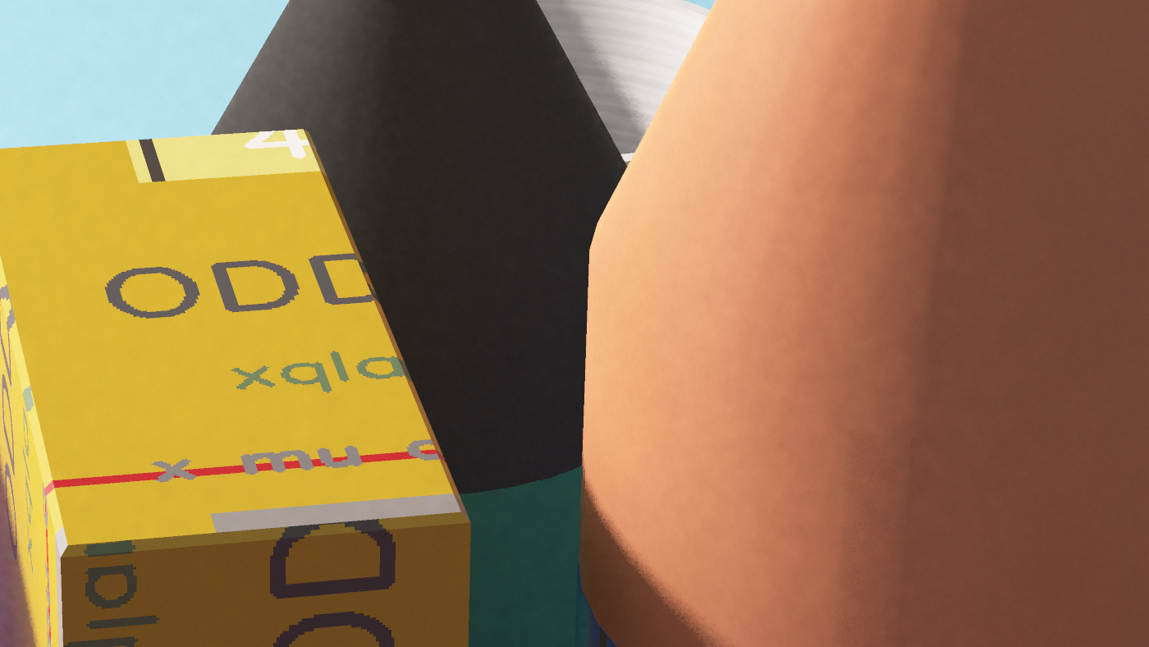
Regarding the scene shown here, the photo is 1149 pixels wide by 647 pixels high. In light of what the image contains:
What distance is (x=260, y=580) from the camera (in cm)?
38.3

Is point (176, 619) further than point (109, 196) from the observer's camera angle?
No

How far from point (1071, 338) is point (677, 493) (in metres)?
0.043

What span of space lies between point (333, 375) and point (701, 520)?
0.042 m

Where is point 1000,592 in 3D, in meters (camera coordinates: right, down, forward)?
(0.041, 0.026, 0.385)

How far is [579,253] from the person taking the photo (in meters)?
0.510

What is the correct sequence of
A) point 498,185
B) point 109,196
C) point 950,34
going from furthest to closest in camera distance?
point 498,185 → point 109,196 → point 950,34

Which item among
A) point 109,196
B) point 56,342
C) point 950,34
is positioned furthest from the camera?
point 109,196

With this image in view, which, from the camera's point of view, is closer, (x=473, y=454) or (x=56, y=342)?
(x=56, y=342)

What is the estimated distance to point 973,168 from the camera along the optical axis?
37.6cm

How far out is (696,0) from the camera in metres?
0.972

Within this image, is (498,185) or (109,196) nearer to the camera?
(109,196)

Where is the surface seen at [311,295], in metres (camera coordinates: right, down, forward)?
(-0.028, -0.003, 0.426)

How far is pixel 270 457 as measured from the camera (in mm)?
394

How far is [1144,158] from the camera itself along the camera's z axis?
1.244 feet

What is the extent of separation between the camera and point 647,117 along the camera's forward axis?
29.58 inches

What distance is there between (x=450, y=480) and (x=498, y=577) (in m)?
0.127

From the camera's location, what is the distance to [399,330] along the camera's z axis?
500 millimetres

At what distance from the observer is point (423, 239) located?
50.1 cm

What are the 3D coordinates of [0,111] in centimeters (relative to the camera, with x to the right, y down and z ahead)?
(-12.8, -4.7, 90.1)

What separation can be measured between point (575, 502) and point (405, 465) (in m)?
0.127
